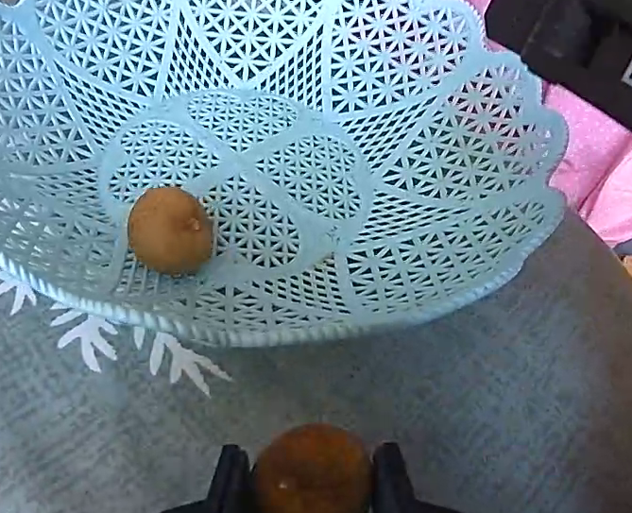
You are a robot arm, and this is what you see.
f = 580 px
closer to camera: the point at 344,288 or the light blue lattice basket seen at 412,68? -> point at 344,288
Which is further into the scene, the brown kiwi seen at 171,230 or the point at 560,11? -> brown kiwi seen at 171,230
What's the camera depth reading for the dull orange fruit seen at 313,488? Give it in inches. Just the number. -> 4.2
